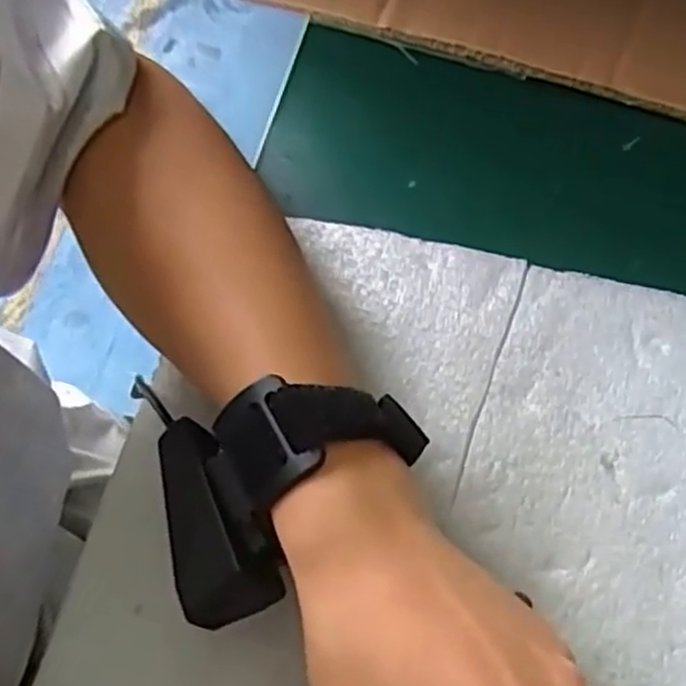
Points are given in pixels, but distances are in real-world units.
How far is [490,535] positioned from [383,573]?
3.16 inches

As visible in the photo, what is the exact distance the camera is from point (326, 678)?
0.683 feet

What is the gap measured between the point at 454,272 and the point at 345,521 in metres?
0.135

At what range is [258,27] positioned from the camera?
1420 mm

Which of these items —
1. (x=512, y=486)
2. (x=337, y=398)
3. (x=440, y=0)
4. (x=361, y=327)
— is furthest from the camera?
(x=440, y=0)

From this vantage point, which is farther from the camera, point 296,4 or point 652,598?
point 296,4

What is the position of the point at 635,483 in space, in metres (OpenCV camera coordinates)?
(0.112, 0.054, 0.267)

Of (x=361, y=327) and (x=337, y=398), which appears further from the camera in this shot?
(x=361, y=327)

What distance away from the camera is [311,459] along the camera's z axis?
0.741 feet

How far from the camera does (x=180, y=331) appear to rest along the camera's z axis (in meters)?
0.282

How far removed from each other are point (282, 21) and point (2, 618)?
125.5 cm

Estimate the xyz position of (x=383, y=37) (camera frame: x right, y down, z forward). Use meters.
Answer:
(0.022, -0.147, 0.375)

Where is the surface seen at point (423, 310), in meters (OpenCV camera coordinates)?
(0.035, -0.013, 0.310)

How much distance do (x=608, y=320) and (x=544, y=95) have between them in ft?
0.399

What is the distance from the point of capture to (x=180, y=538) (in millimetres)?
265

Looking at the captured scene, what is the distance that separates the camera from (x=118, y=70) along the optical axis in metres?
0.295

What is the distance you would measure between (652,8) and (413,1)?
0.398 ft

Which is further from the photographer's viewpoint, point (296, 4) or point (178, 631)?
point (296, 4)

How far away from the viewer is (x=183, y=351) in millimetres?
284

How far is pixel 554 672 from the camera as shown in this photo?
0.660 feet

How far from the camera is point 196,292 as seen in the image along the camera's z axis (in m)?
0.274

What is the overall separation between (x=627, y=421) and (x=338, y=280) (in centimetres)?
13.4

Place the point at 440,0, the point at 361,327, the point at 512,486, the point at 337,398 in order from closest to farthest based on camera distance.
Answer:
the point at 337,398 → the point at 512,486 → the point at 361,327 → the point at 440,0
